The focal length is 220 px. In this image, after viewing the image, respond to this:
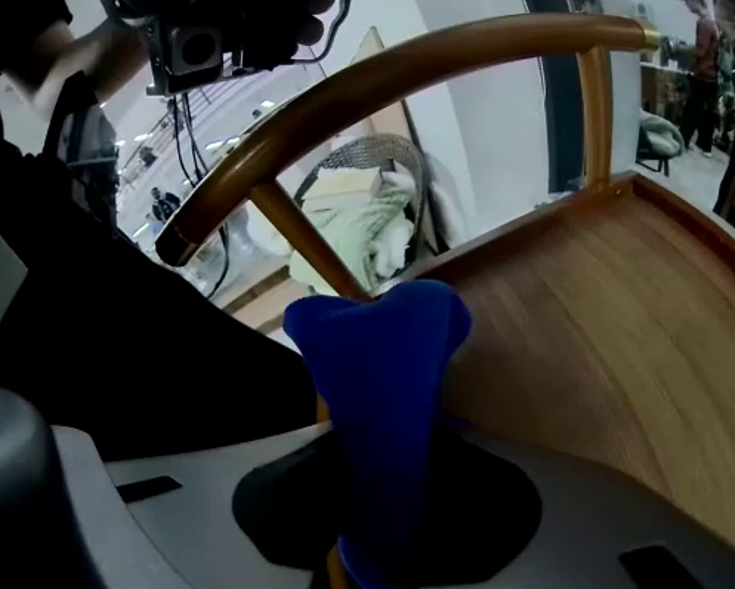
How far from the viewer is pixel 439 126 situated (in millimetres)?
482

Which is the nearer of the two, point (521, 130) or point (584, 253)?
point (584, 253)

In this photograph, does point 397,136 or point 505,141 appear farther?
point 397,136

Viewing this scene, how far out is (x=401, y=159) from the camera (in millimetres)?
658

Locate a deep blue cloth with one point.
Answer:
(382, 376)

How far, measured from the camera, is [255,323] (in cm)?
148.9

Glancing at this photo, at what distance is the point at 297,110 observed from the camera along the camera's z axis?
8.9 centimetres

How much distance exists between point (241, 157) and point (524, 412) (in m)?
0.188

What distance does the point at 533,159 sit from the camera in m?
0.437

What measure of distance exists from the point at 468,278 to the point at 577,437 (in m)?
0.112

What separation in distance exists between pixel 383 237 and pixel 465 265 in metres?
0.434

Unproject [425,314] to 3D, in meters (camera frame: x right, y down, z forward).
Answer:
(0.026, 0.009, 0.098)

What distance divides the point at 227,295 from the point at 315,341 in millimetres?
2056

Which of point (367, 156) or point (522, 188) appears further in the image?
point (367, 156)

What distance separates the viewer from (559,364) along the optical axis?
8.4 cm

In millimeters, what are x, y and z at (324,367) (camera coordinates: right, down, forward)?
(-19, 31, 93)

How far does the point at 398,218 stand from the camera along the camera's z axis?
62.8cm

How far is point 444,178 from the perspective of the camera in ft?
2.159
